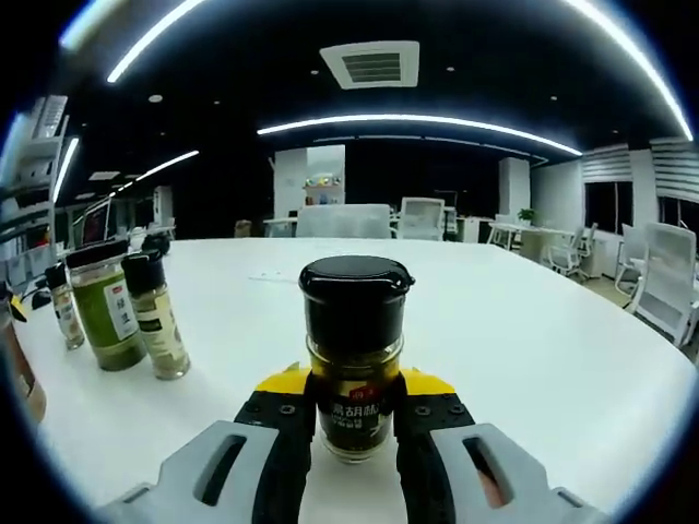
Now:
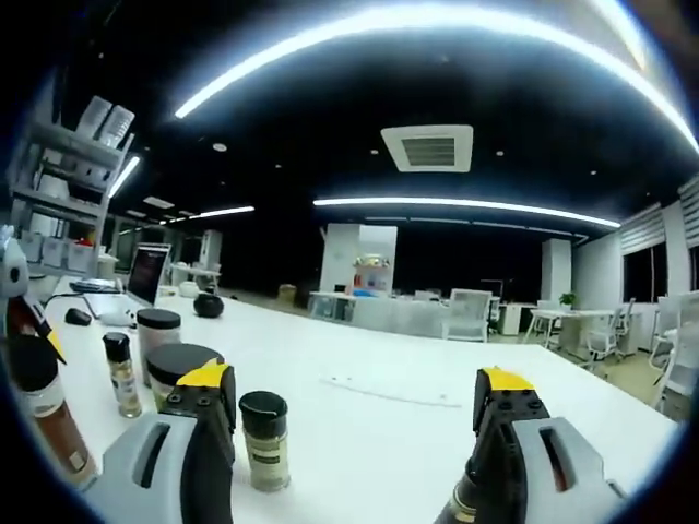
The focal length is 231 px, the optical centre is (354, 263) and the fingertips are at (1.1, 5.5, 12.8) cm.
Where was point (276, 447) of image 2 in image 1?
[154, 305]
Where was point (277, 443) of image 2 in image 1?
[154, 299]
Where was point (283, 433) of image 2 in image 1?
[161, 286]
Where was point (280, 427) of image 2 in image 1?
[155, 276]
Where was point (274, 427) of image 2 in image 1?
[149, 276]
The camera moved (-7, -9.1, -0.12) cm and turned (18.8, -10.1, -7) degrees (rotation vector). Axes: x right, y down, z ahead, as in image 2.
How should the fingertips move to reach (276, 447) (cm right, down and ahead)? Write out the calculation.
Same point in image 1: (154, 305)
Lens distortion: too large to triangulate
Depth by eye ≈ 13.3 cm
Right of the camera ≈ -6.2 cm
Down from the camera ≈ 14.6 cm
Offset = (right, down, depth) - fingertips = (-6.2, 14.6, 13.3) - (1.1, 5.5, 12.8) = (-7.3, 9.1, 0.5) cm
Is that point where the fingertips would close? no
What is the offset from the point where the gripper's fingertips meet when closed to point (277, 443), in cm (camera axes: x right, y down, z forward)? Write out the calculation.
Same point in image 1: (154, 299)
Lens distortion: too large to triangulate
Depth by eye ≈ 13.4 cm
Right of the camera ≈ -6.0 cm
Down from the camera ≈ 14.3 cm
Offset = (right, down, depth) - fingertips = (-6.0, 14.3, 13.4) - (1.1, 5.5, 12.8) = (-7.1, 8.8, 0.6) cm
Is that point where the fingertips would close? no
